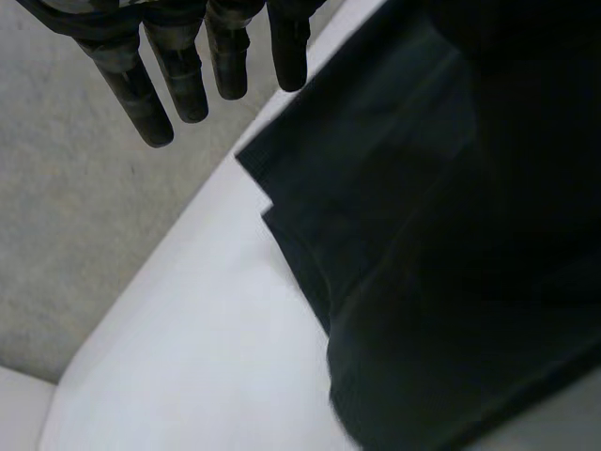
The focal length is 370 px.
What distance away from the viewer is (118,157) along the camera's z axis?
22.28 inches

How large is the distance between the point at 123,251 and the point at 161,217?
8.1 centimetres

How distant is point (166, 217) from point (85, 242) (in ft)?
0.417

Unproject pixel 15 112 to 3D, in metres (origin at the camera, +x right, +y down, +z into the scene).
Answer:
(-0.393, -0.160, 0.502)

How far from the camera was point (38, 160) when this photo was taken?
0.525m

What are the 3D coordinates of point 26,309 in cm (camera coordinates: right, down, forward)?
(-42.3, 12.5, 56.3)

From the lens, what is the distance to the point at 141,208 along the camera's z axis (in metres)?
0.596

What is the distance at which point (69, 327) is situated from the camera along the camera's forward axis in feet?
1.945

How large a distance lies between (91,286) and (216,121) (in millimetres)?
337

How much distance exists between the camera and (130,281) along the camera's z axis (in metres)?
0.614

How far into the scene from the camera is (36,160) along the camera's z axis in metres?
0.524

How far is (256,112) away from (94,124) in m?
0.252

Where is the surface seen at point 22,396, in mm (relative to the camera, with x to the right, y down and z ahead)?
(-406, 244, 532)

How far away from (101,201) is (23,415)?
31.6cm

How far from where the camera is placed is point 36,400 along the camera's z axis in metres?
0.538

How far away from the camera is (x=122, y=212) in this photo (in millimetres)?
587

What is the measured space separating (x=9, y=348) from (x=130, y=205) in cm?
28.6

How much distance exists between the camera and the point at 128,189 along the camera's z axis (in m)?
0.582
